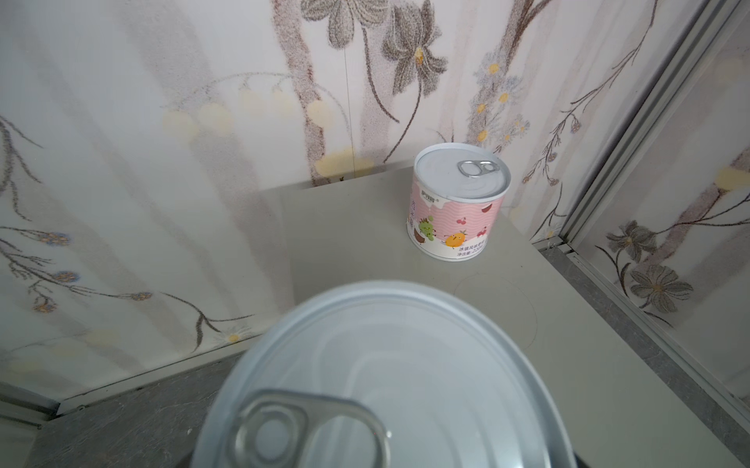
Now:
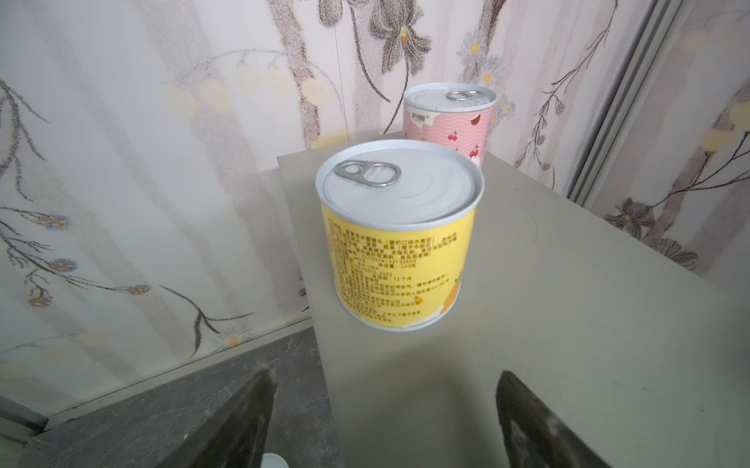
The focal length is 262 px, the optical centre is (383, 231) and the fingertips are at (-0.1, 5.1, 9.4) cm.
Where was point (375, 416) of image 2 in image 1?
out of view
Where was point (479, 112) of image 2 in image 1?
[491, 202]
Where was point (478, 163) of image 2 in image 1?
[484, 240]
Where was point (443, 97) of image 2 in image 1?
[455, 169]
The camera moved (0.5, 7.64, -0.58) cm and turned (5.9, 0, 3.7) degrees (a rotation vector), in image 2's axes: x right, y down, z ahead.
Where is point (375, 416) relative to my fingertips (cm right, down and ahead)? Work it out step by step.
Match in image 1: out of view, so can't triangulate
Depth by eye ≈ 10.5 cm
Right of the camera ≈ -0.3 cm
Down from the camera ≈ 7.0 cm
Offset = (right, down, depth) - fingertips = (-0.3, 7.0, 10.5) - (-0.1, 5.1, 9.4) = (-0.2, 1.9, 1.1) cm
Is that point where the fingertips would close? no
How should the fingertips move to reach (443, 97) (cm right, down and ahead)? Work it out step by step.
Match in image 1: (455, 169)
Lens distortion: small
With the camera's turn undone = (455, 169) rotated by (-5.9, 0, -3.7) degrees = (450, 192)
Parallax in y = 192 - 97 = 95 px
Pixels from centre = 192 - 231 = -39 px
Depth = (focal length × move down - pixels from centre × move ahead) / parallax = (262 × 7.64 - (-39) × (-0.58)) / 95 = (2001.68 - 22.62) / 95 = 1979.06 / 95 = 20.8 cm
Right of the camera ≈ 4.8 cm
Down from the camera ≈ -9.9 cm
Offset = (right, down, depth) - fingertips = (4.8, -9.9, 20.8) - (-0.1, 5.1, 9.4) = (4.9, -15.0, 11.4) cm
Is that point where the fingertips would close? no
